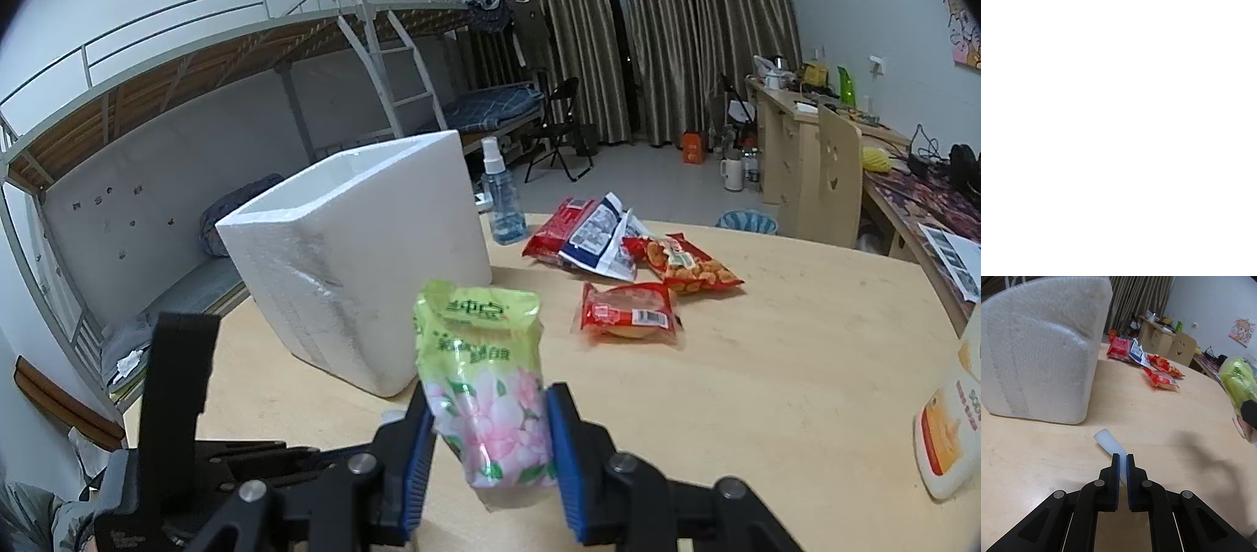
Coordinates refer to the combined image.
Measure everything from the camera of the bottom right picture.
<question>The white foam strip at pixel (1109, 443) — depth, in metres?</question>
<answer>0.134 m</answer>
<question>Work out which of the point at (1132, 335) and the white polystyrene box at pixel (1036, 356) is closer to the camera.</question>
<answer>the white polystyrene box at pixel (1036, 356)</answer>
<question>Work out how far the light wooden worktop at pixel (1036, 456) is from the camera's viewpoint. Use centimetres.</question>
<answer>11.9 cm</answer>
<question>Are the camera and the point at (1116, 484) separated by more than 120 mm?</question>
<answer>no</answer>
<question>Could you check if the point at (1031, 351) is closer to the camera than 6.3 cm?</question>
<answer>no</answer>
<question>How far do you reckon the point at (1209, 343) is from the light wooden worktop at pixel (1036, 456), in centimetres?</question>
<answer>178.1 cm</answer>
